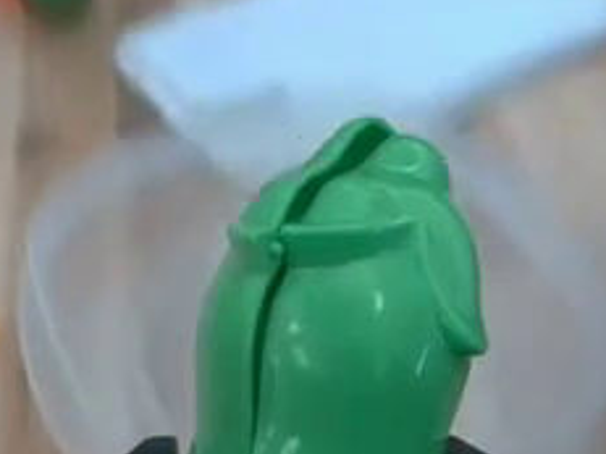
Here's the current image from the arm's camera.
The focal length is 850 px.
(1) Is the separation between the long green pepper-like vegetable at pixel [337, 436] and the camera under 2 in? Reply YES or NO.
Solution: NO
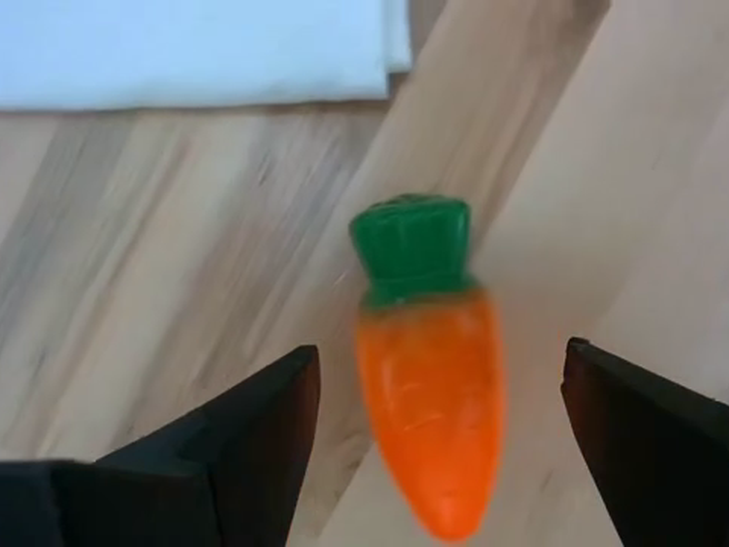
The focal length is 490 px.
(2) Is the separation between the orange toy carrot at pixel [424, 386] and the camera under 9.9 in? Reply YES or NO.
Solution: YES
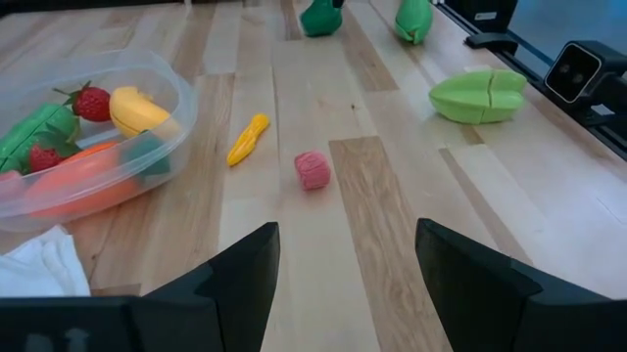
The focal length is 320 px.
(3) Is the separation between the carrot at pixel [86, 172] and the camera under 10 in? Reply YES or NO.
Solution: YES
